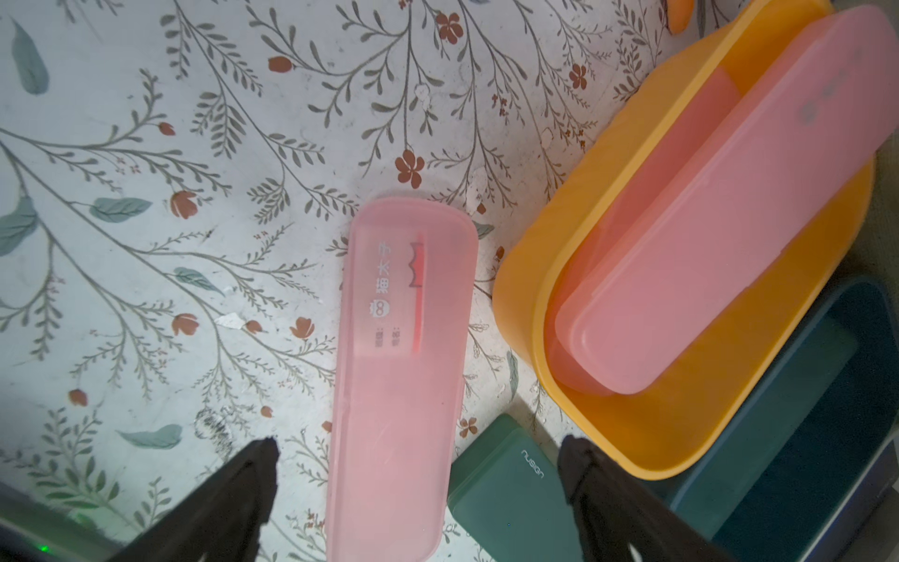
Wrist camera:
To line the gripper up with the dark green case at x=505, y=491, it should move five centimetres to the right and eleven centimetres down.
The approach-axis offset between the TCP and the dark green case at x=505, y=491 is six centimetres.
